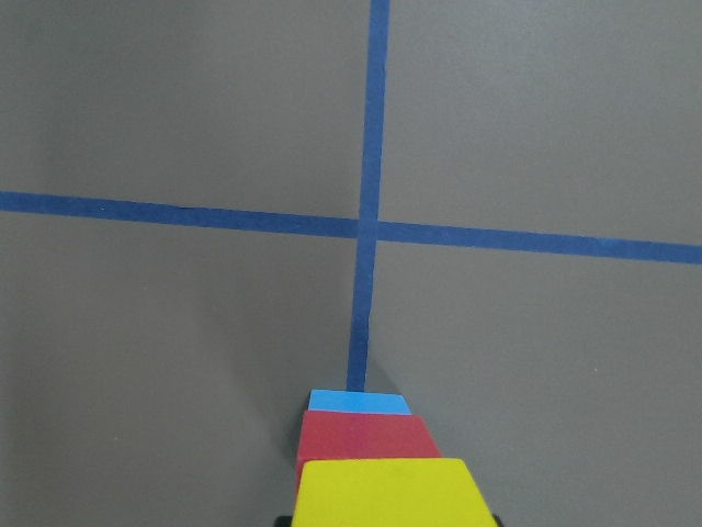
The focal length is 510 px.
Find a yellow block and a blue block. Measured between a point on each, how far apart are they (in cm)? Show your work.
Yellow block: at (349, 493), depth ≈ 14.3 cm
Blue block: at (323, 400), depth ≈ 25.1 cm
Gap in the image plane ≈ 1.3 cm
Depth gap = 25.1 − 14.3 = 10.8 cm
Straight-line distance = √(gap in the image plane² + depth gap²) = √(1.3² + 10.8²) = 10.9 cm
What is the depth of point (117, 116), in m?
0.261
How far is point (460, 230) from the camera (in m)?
0.267
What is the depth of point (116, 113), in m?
0.261
